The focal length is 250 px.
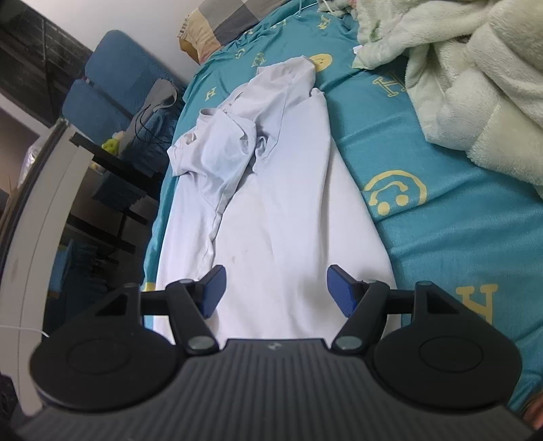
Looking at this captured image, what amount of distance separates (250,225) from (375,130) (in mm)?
194

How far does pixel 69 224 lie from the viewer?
120.7 centimetres

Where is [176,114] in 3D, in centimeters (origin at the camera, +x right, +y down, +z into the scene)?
(-45.2, -42.7, 104.0)

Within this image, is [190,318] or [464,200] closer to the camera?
[190,318]

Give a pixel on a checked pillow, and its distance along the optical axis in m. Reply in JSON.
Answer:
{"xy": [223, 24], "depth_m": 0.767}

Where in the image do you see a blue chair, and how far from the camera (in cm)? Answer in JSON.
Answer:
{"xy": [112, 84], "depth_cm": 111.5}

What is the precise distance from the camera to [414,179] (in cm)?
21.9

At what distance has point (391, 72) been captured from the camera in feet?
1.003

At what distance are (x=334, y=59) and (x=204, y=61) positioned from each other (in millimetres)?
696

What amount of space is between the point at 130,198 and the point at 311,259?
1.333 m

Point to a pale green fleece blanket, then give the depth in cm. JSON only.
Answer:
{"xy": [475, 84], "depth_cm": 13.1}

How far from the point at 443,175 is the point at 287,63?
0.318 meters

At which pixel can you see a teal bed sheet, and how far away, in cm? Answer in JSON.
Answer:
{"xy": [441, 237], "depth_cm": 18.2}

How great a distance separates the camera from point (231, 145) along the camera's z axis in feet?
1.276

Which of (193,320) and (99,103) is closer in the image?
(193,320)

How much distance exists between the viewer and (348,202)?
233 millimetres

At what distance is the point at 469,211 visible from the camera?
176mm

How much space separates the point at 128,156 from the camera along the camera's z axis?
42.28 inches

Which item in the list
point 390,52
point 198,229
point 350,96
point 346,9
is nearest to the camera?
point 390,52

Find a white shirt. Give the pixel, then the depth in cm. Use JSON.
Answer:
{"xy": [271, 189], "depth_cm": 30.7}

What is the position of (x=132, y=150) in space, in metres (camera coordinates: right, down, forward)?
(-0.693, -0.275, 1.059)

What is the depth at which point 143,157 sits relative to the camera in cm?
111.7
